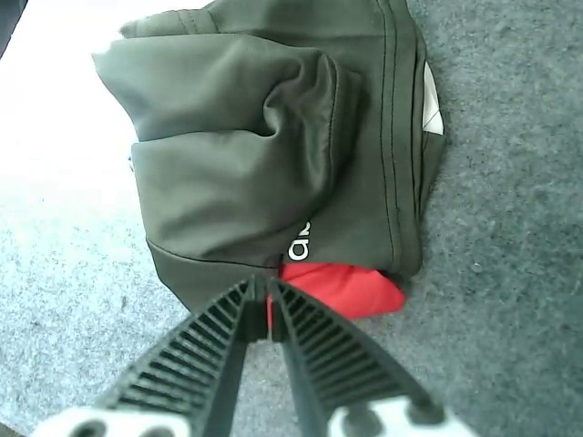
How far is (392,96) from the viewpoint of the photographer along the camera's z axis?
0.25m

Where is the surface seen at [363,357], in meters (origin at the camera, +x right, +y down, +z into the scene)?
(0.017, 0.031, 0.092)

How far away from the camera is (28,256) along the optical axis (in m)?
0.35

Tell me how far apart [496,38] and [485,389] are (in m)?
0.23

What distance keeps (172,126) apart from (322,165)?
0.09 m

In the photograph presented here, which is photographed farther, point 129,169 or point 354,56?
point 129,169

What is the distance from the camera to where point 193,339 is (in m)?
0.10

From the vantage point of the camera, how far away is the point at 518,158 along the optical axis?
0.27 m

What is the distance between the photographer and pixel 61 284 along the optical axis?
33.2cm

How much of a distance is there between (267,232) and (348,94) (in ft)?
0.30

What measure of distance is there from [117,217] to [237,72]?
17.6cm

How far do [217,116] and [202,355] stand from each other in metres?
0.16

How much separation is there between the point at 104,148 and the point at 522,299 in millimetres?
334

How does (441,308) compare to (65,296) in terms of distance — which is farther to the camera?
(65,296)

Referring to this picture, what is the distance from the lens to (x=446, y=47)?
297mm

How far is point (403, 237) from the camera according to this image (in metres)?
0.26

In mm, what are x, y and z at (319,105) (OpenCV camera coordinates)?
(16, -63, 228)

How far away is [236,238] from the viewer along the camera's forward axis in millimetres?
235

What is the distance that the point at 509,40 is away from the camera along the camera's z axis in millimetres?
287

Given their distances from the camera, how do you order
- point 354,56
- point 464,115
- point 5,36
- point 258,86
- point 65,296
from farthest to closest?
1. point 5,36
2. point 65,296
3. point 464,115
4. point 354,56
5. point 258,86

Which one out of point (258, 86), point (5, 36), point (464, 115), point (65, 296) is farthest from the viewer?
point (5, 36)

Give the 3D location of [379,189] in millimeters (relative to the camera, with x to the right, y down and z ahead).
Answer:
(57, -19, 262)
